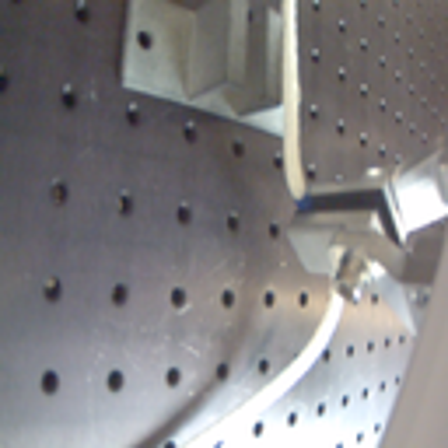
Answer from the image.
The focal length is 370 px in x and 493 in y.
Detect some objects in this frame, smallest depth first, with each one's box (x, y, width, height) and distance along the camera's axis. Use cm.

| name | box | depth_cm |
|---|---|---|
| silver metal bracket | [122, 0, 162, 136] | 12.1 |
| white tube | [284, 0, 20, 200] | 13.2 |

